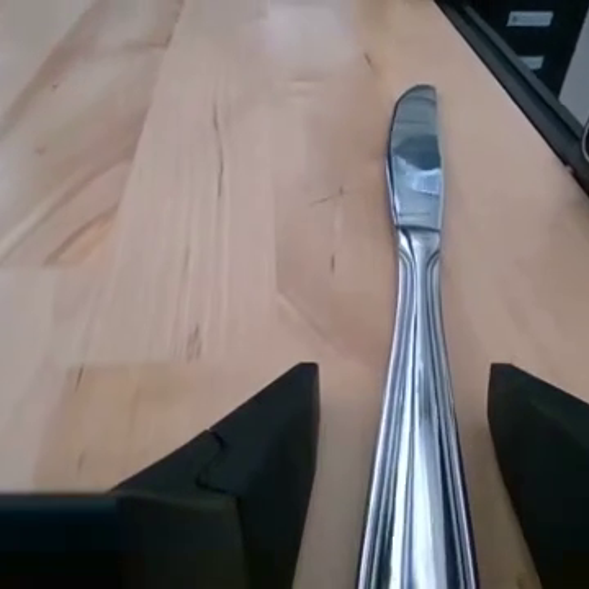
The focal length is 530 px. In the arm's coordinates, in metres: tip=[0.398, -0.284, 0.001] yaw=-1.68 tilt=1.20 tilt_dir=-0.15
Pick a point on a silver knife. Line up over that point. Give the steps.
Silver knife: pixel (413, 280)
Where the gripper would land: (406, 391)
Offset right in the image ≈ 0.001 m
Offset up in the image ≈ 0.025 m
Image right, in the arm's axes = (cos(yaw), sin(yaw)) = (cos(-1.68), sin(-1.68)) = (-0.109, -0.994)
Image up, in the arm's axes = (-sin(yaw), cos(yaw)) = (0.994, -0.109)
Move = offset right × image right + offset up × image up = 0.001 × (-0.109, -0.994) + 0.025 × (0.994, -0.109) = (0.025, -0.004) m
Goal = tip + move = (0.398, -0.284) + (0.025, -0.004) = (0.423, -0.288) m
Distance to move = √(0.025² + (-0.004)²) = 0.025 m
Already lined up (within 0.02 m)? 0.025 ≥ 0.02, so no
